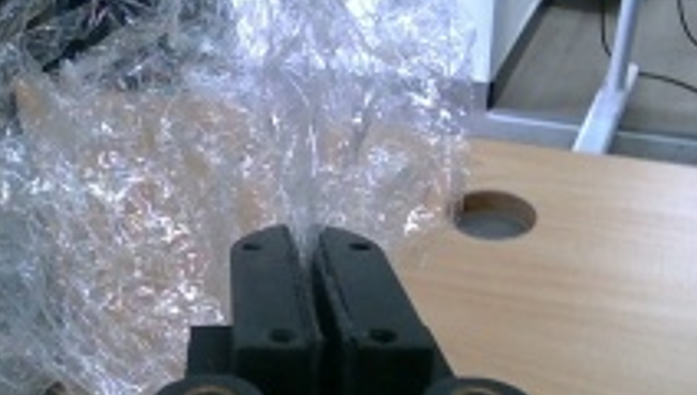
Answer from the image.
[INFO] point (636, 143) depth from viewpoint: 166 centimeters.
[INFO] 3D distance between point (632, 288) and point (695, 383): 6 centimeters.
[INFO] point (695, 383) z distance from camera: 31 centimeters.
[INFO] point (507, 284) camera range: 37 centimeters.
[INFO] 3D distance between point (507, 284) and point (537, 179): 10 centimeters.
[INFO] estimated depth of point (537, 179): 45 centimeters.
